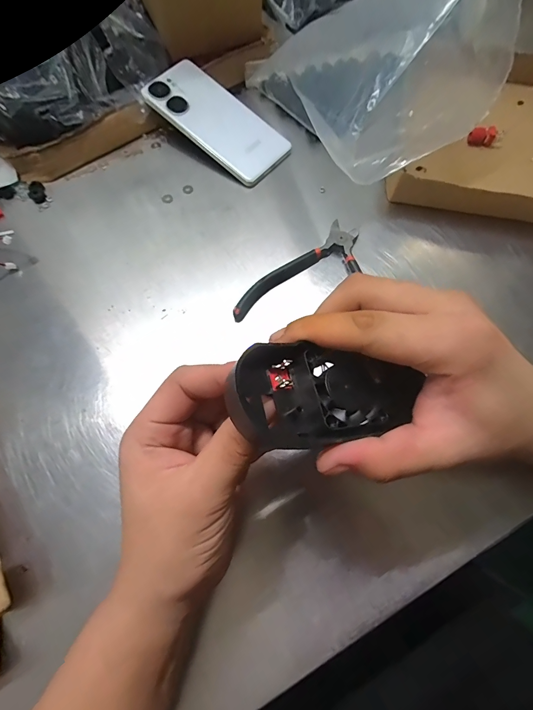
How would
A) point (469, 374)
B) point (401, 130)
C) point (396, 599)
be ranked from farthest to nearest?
point (401, 130)
point (396, 599)
point (469, 374)

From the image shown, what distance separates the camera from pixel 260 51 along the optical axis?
42.4cm

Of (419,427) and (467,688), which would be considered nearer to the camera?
(419,427)

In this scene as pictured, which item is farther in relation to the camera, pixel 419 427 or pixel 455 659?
pixel 455 659

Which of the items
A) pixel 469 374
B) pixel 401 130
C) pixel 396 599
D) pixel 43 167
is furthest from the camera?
pixel 43 167

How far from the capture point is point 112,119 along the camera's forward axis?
369 millimetres

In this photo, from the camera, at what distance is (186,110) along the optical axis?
14.56 inches

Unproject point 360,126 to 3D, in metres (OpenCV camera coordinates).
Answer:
(0.076, -0.186, 0.278)

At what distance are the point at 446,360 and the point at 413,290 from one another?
0.041 meters

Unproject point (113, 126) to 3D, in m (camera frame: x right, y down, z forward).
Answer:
(-0.168, -0.251, 0.374)

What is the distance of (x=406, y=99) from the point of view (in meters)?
0.339

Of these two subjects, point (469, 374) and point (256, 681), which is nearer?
point (469, 374)

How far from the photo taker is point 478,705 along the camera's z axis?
1.138 feet

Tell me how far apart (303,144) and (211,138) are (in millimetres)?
112

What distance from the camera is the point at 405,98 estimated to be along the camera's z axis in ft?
1.110

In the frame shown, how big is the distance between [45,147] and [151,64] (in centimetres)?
15.7

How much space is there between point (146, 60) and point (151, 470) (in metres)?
0.456

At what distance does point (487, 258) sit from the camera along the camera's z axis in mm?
318

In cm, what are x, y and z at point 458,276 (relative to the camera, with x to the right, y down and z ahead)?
(17.8, -7.3, 31.6)

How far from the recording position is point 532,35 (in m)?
0.601

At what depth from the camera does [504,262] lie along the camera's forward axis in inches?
12.45

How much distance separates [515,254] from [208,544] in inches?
14.01

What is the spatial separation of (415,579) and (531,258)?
294 millimetres
